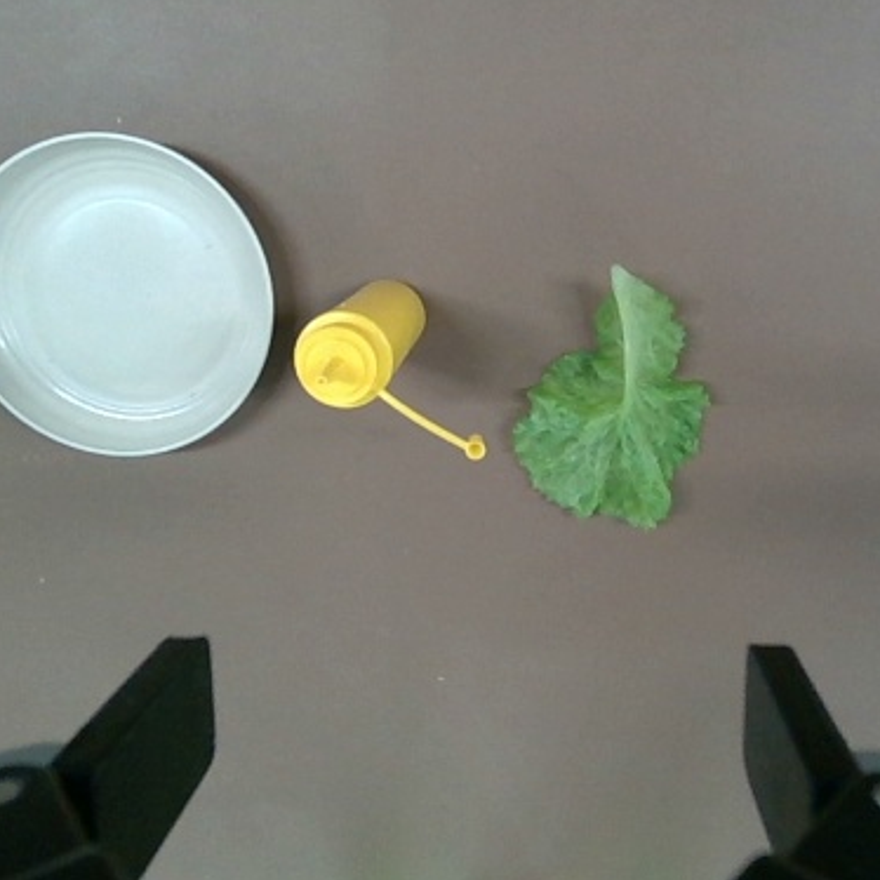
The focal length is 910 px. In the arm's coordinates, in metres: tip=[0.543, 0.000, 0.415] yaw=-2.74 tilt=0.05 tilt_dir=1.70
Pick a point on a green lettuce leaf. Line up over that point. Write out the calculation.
Green lettuce leaf: pixel (615, 412)
Going straight down, the gripper lands at: (531, 318)
Error right in the picture ≈ 0.051 m
Error up in the picture ≈ -0.057 m
Picture right, in the arm's axes = (cos(yaw), sin(yaw)) = (cos(-2.74), sin(-2.74)) = (-0.920, -0.391)
Picture up, in the arm's axes = (-sin(yaw), cos(yaw)) = (0.391, -0.920)
Move = error right · picture right + error up · picture up = 0.051 · (-0.920, -0.391) + (-0.057) · (0.391, -0.920) = (-0.069, 0.032) m
Goal = tip + move = (0.543, 0.000) + (-0.069, 0.032) = (0.474, 0.032) m
Length of the move = √((-0.069)² + 0.032²) = 0.076 m
Already lined up (within 0.02 m)? 0.076 ≥ 0.02, so no
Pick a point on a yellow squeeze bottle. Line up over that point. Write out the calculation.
Yellow squeeze bottle: pixel (358, 349)
Going straight down, the gripper lands at: (531, 318)
Error right in the picture ≈ -0.078 m
Error up in the picture ≈ 0.009 m (as if seen from straight overhead; perspective puts the point's pixel below the landing spot)
Picture right, in the arm's axes = (cos(yaw), sin(yaw)) = (cos(-2.74), sin(-2.74)) = (-0.920, -0.391)
Picture up, in the arm's axes = (-sin(yaw), cos(yaw)) = (0.391, -0.920)
Move = error right · picture right + error up · picture up = -0.078 · (-0.920, -0.391) + 0.009 · (0.391, -0.920) = (0.075, 0.022) m
Goal = tip + move = (0.543, 0.000) + (0.075, 0.022) = (0.618, 0.022) m
Length of the move = √(0.075² + 0.022²) = 0.078 m
Already lined up (within 0.02 m)? 0.078 ≥ 0.02, so no
